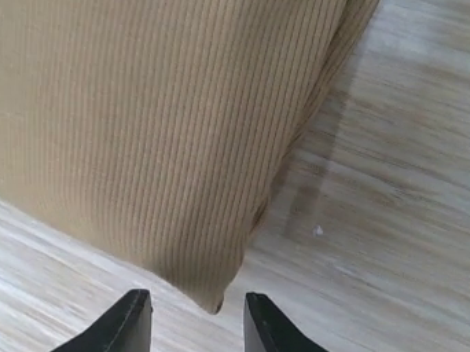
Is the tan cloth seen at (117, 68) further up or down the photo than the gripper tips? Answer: up
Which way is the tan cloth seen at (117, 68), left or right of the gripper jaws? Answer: left
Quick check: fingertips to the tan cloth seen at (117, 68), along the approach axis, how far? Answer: 0.031 m
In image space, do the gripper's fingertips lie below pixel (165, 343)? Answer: no
